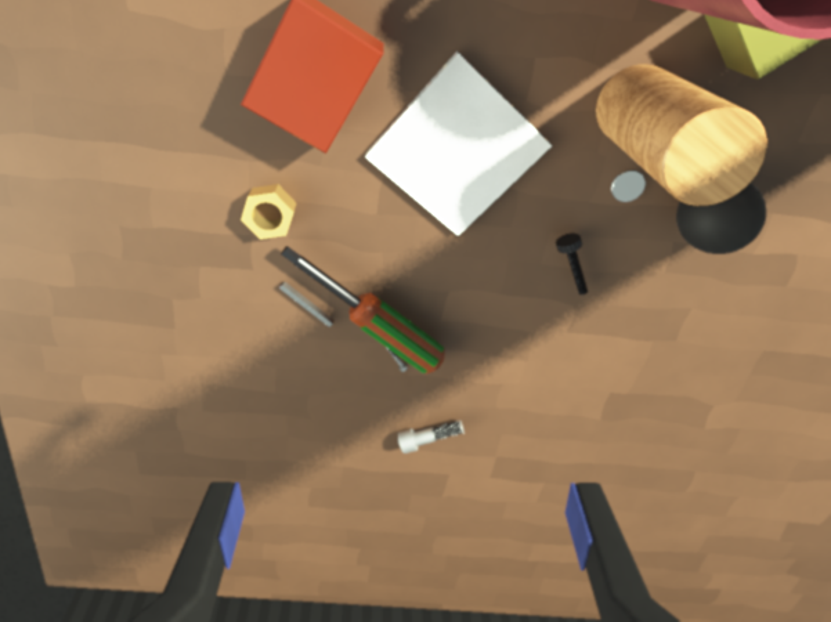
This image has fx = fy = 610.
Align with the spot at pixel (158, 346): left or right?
left

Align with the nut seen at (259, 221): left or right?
left

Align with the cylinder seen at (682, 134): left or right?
right

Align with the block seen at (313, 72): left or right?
left

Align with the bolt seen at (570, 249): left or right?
right

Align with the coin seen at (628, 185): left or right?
right

